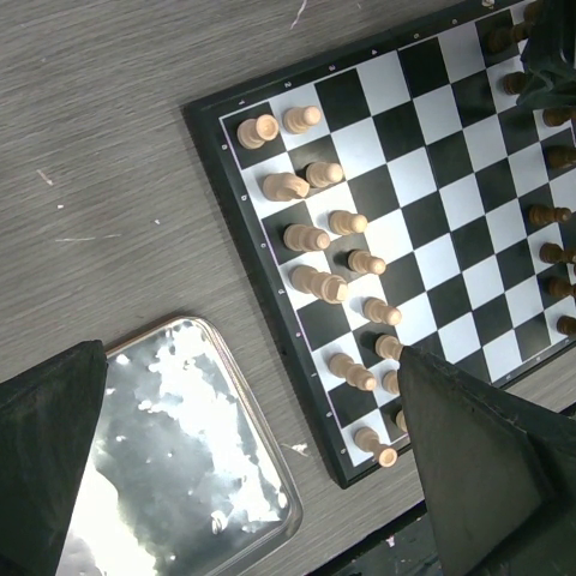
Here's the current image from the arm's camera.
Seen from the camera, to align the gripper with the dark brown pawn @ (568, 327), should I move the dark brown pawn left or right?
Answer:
left
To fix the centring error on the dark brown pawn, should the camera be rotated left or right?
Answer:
right
